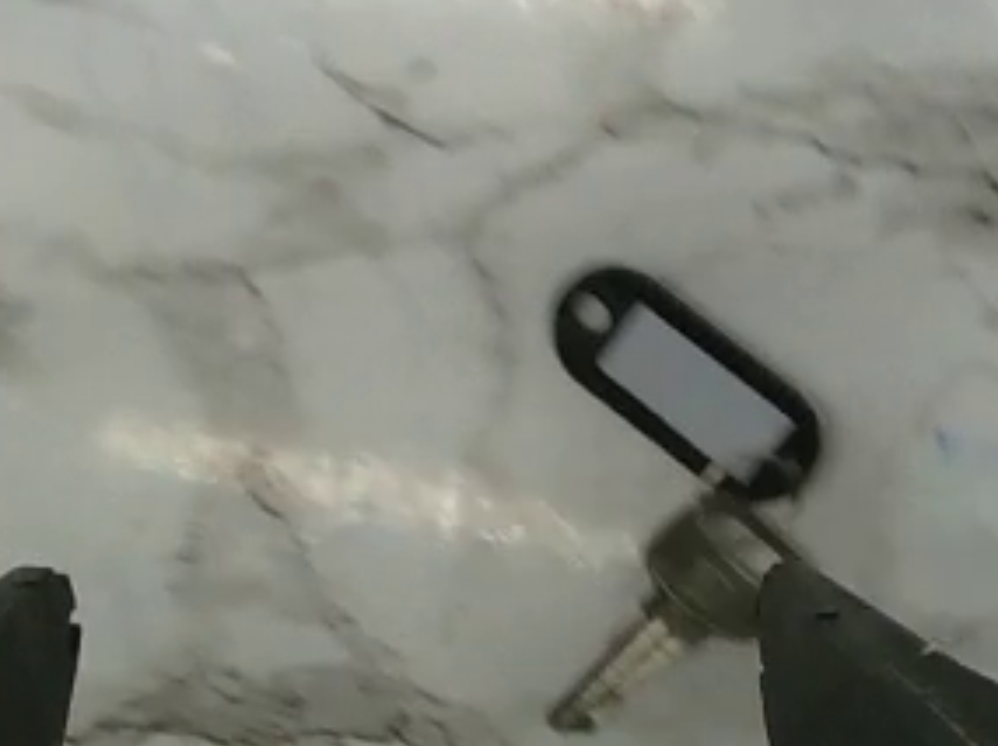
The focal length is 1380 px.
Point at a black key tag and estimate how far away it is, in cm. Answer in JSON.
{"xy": [639, 344], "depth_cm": 22.1}
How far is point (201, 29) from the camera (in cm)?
23.6
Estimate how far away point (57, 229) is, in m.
0.252
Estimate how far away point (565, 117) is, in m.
0.220
